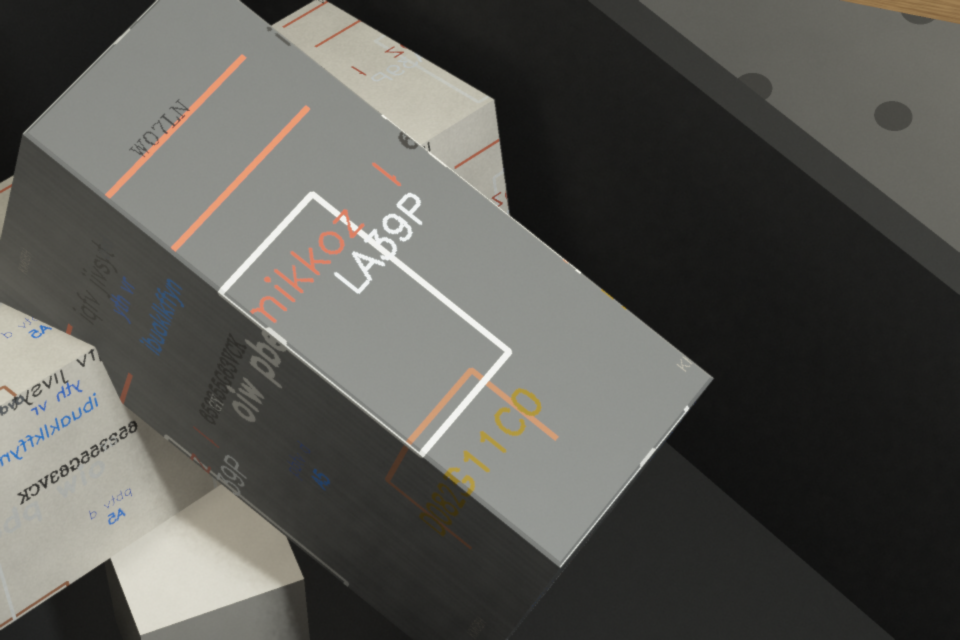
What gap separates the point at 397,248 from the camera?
74.5 centimetres

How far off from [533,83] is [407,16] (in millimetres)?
54

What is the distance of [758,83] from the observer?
101.7 centimetres

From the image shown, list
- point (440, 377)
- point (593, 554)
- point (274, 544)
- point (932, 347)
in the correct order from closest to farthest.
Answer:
point (440, 377) → point (932, 347) → point (274, 544) → point (593, 554)

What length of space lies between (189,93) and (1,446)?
0.358ft

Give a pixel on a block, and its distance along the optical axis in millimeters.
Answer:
(209, 578), 840 millimeters

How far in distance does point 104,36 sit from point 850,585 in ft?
0.903

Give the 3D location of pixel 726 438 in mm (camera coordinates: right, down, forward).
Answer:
(71, 34, 903)

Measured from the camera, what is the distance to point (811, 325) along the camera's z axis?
0.826m

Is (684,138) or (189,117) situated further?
(684,138)

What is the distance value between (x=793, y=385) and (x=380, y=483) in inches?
5.93

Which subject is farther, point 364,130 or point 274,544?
point 274,544

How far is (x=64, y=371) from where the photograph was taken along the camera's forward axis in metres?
0.796

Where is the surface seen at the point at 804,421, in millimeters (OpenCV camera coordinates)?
(89, 28, 860)

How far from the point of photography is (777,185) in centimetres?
79.6

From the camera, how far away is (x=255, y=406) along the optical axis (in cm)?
76.4

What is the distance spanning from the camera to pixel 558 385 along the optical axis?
0.740m

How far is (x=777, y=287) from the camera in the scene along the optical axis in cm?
82.7
